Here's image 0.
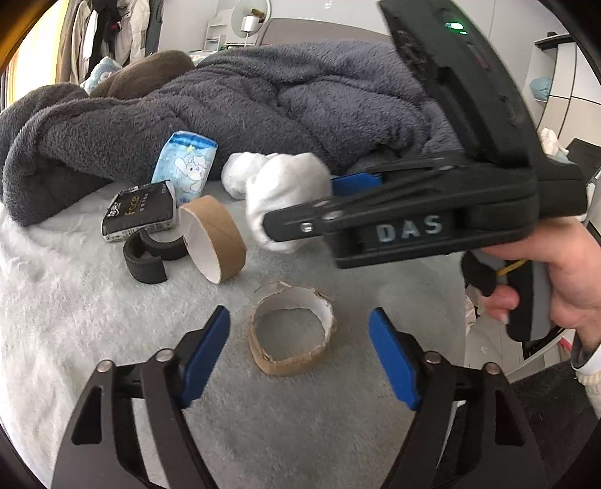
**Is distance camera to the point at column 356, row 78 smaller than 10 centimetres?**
no

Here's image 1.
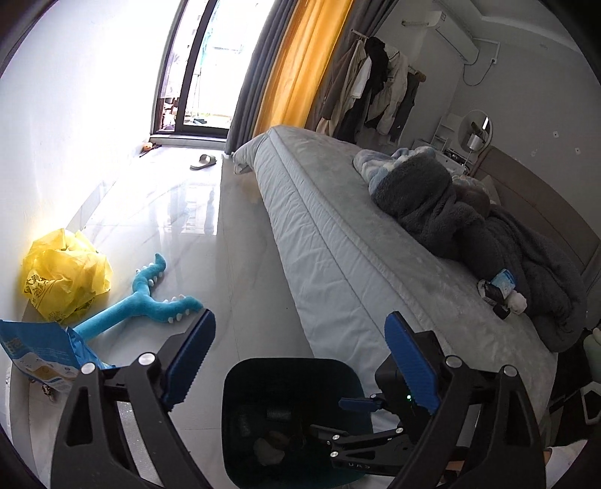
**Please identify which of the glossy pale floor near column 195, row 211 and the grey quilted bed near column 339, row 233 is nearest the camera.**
the grey quilted bed

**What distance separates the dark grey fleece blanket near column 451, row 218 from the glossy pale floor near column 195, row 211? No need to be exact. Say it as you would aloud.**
one hundred four centimetres

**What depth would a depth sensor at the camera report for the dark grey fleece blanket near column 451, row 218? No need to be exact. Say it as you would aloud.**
thirty-eight centimetres

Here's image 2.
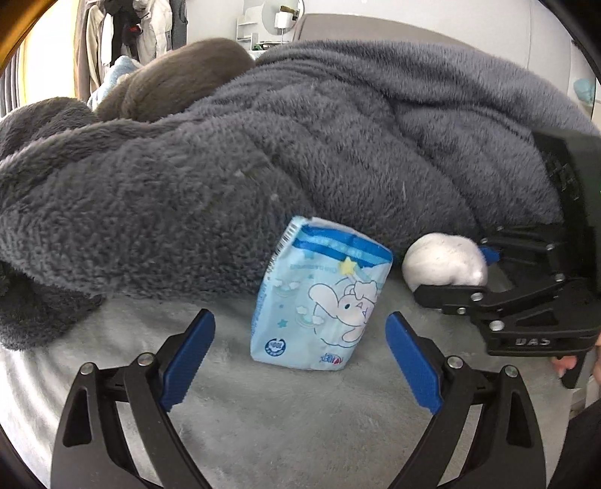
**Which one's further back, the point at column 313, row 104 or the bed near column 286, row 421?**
the point at column 313, row 104

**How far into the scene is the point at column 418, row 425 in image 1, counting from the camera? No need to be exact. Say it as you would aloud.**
eleven centimetres

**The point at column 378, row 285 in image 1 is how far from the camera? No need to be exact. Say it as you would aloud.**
thirty-four centimetres

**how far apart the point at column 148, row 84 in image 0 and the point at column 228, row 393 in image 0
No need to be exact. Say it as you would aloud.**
forty-three centimetres

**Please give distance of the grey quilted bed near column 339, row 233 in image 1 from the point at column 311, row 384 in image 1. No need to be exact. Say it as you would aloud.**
twenty-nine centimetres

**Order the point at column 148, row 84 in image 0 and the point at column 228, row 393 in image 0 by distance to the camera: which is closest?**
the point at column 228, row 393 in image 0

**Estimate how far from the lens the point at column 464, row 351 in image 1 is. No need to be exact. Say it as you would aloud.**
twenty-two centimetres

